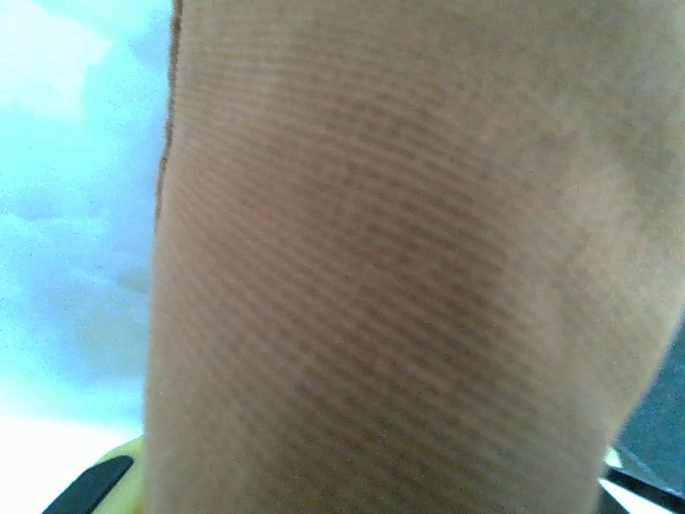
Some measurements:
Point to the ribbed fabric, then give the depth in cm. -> (385, 268), 5 centimeters
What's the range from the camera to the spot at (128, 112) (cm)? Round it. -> 10
